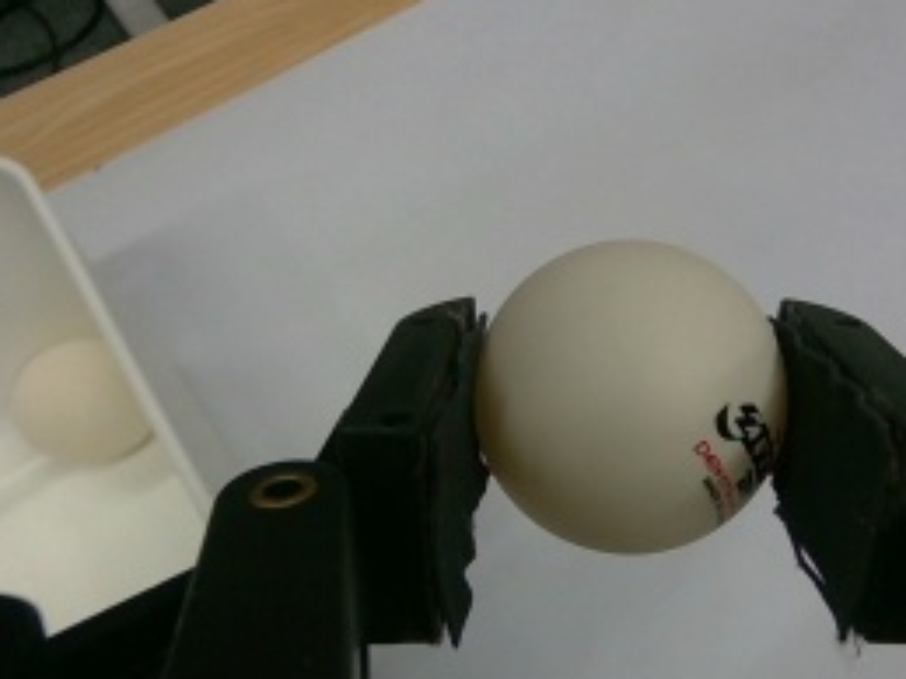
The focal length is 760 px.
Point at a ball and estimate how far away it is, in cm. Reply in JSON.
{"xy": [78, 418], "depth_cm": 22.3}
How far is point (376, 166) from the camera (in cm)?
31.1
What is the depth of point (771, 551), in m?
0.23
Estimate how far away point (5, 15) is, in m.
1.36
